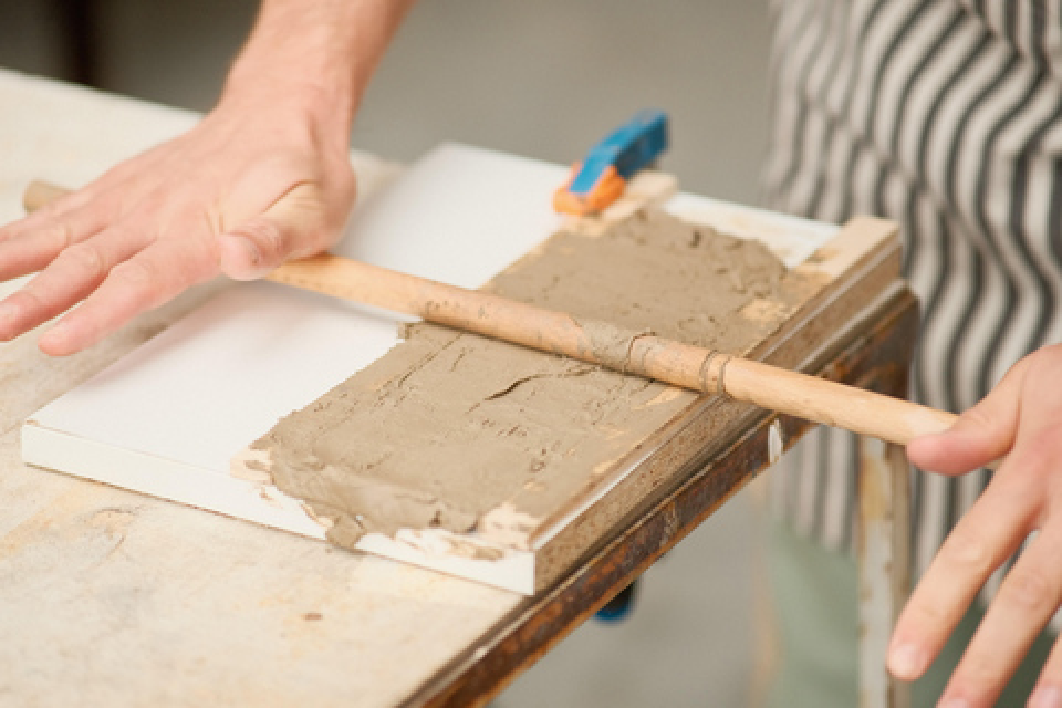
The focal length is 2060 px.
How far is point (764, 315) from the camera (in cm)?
103.3
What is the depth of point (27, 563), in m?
0.91
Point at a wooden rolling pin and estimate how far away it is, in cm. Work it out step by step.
Location: (602, 341)
Opposite edges: (25, 195), (941, 428)
Size in pixels = √((941 − 25)² + (428 − 195)²) = 945 px
Actual size ≈ 45.0 cm
Distance from the camera = focal length × actual size / size in pixels = 2060 × 45.0 / 945 = 98.1 cm
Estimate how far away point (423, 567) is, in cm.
90.7
